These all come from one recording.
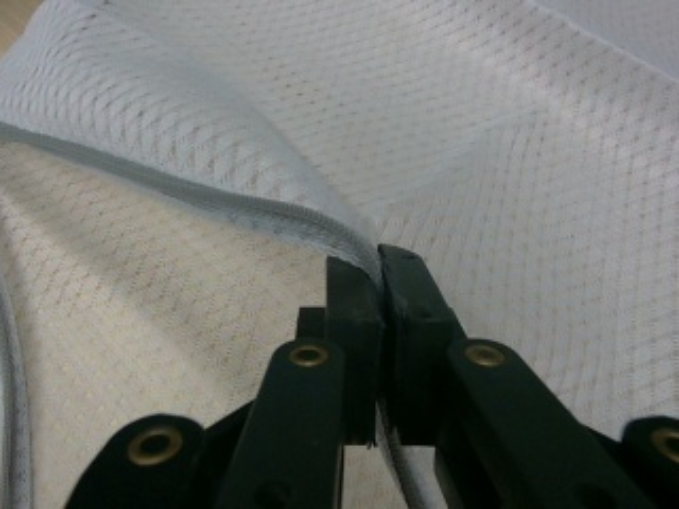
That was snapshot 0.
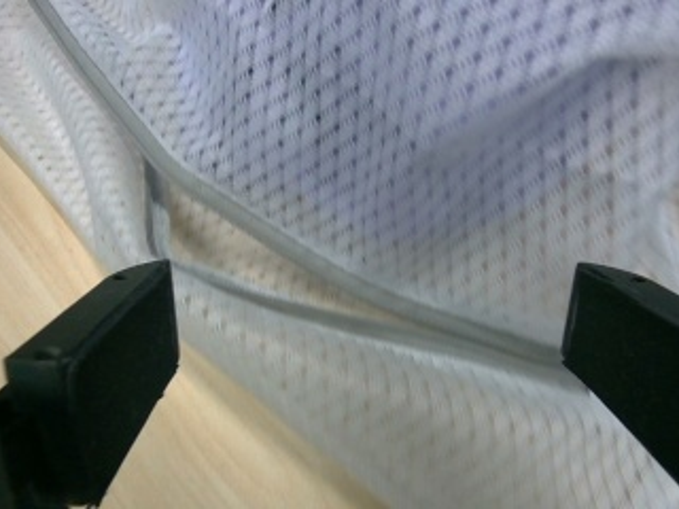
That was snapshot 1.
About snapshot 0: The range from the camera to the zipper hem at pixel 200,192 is 6.7 inches.
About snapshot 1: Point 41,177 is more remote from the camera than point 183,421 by 1.2 inches.
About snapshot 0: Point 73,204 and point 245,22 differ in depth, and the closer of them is point 73,204.
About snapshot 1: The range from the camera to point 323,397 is 6.6 inches.
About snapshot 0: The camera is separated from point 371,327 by 3.1 inches.
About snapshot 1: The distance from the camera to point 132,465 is 6.8 inches.
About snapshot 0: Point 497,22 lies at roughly 8.5 inches from the camera.
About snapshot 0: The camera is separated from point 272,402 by 2.4 inches.
